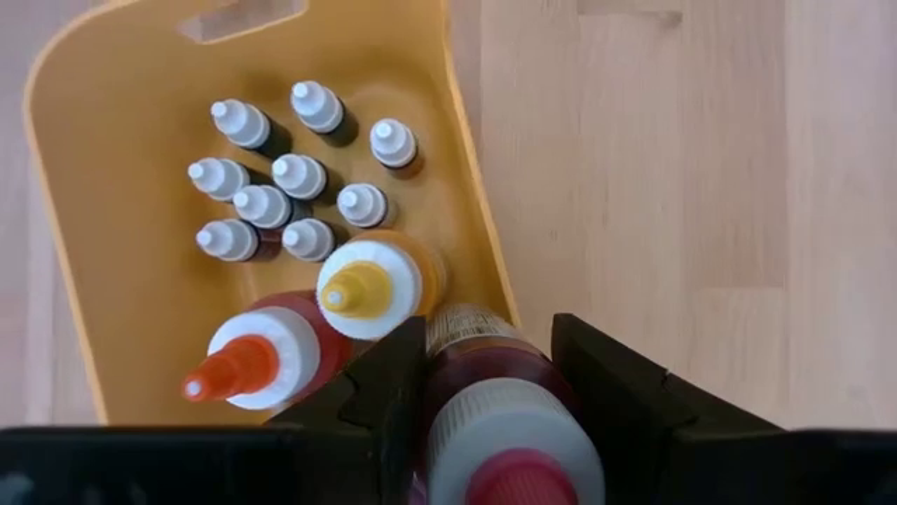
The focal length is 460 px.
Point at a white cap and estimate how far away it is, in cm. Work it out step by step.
Location: (394, 145)
Edge pixels: (393, 119), (393, 166)
Size in pixels = 166 - 119 = 47 px
Actual size ~ 1.9 cm
Distance = focal length * actual size / size in pixels = 460 * 1.9 / 47 = 18.6 cm
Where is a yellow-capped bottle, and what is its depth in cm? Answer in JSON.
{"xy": [381, 279], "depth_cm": 12.6}
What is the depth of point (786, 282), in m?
0.213
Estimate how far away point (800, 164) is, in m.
0.214
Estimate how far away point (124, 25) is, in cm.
15.2
